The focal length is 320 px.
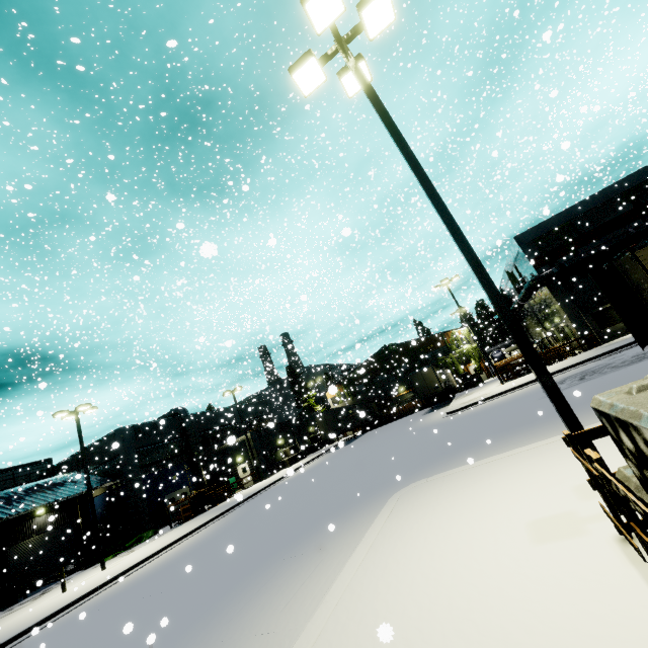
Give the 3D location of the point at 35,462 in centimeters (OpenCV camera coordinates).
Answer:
(-2959, 1420, 3328)

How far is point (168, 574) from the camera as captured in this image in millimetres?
12734

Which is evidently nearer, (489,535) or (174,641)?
(489,535)

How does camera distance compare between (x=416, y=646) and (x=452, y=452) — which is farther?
(x=452, y=452)

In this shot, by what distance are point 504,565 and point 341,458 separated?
23.3 metres

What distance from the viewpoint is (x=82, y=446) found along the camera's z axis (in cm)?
2116

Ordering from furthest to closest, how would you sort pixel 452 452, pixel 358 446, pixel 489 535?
pixel 358 446
pixel 452 452
pixel 489 535

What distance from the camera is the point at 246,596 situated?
7.55m

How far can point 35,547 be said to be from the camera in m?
28.4

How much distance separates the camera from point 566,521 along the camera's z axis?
4680 mm

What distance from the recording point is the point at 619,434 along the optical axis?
9.14 feet

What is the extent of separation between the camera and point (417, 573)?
499 cm

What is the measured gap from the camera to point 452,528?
5965 millimetres

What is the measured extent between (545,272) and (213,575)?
97.4 feet

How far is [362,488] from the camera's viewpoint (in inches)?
517

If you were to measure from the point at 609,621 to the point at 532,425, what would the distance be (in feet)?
33.1

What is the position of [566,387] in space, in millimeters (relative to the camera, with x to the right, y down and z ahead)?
(11922, 3111, 15930)

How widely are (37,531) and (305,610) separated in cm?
3646

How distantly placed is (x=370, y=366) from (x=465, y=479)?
43.1 metres

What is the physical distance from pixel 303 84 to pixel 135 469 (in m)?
35.0

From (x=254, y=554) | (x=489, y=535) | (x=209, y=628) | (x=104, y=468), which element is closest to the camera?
(x=489, y=535)

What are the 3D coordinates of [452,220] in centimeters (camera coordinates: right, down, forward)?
(222, -180, 562)

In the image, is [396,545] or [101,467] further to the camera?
[101,467]
